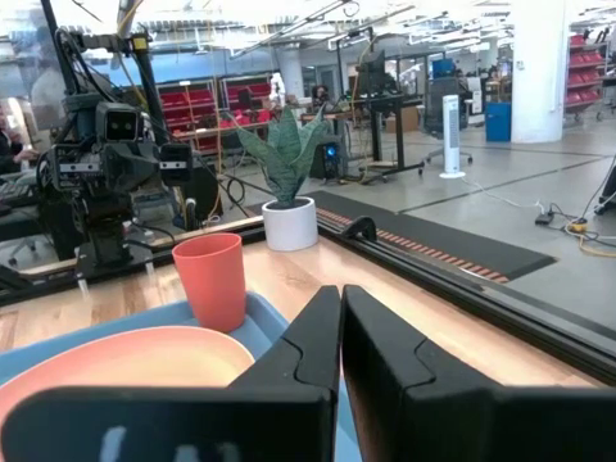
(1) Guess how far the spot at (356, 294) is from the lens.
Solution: The depth is 0.099 meters.
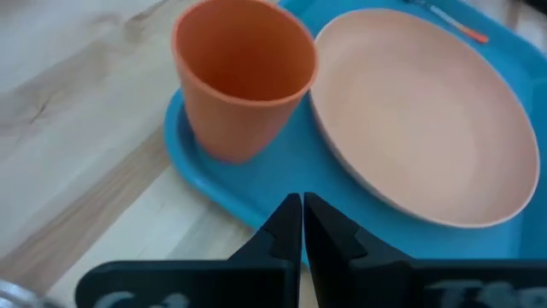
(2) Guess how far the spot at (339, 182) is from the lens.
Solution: The depth is 0.252 meters.
